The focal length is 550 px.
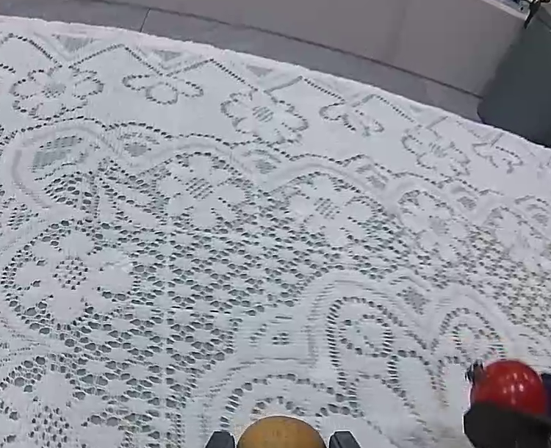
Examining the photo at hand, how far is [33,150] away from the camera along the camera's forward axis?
28.6 centimetres

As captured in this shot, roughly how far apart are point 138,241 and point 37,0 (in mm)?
1329

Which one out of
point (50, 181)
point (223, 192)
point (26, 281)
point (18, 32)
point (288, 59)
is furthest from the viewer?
point (288, 59)

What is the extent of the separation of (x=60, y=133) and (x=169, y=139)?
6.6 cm

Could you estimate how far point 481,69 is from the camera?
1.563 m

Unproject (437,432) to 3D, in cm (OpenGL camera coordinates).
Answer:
(7.5, -9.4, -23.1)

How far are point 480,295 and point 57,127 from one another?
27.0 centimetres

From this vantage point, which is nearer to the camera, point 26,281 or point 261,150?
point 26,281

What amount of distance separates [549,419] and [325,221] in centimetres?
18.4

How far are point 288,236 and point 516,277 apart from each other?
0.158m

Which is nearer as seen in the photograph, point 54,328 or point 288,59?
point 54,328

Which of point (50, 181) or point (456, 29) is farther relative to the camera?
point (456, 29)

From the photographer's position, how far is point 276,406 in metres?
0.219

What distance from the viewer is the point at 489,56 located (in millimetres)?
1530

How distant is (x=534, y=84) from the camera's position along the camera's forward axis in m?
1.370

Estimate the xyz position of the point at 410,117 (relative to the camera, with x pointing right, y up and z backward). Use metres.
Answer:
(0.110, 0.090, -0.442)

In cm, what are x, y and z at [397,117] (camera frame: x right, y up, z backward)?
(9.8, 8.9, -43.5)

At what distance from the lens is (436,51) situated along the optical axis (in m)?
1.524

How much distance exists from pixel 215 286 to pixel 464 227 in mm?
186

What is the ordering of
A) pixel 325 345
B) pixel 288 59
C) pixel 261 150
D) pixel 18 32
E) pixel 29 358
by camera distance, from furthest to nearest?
pixel 288 59
pixel 18 32
pixel 261 150
pixel 325 345
pixel 29 358

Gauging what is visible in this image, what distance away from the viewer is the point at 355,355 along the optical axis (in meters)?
0.250

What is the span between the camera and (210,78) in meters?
0.389

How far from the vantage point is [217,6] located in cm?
140.4
